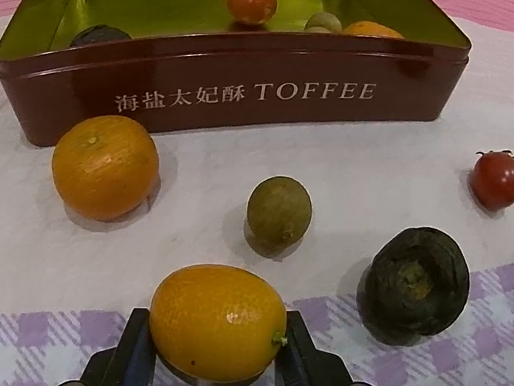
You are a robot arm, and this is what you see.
Seen from the wrist camera, is moving the orange located at (105, 164) toward the dark round fruit located at (415, 292) a move to the right or to the left? Return JSON.
=> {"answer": "right"}
Based on the photo, is the orange located at (105, 164) too wide to grip with fingers that open to 2 cm? Return JSON.
=> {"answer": true}
With the orange located at (105, 164) as the fixed target, is the dark round fruit located at (415, 292) moved down or up in the image? Return JSON.
=> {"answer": "up"}
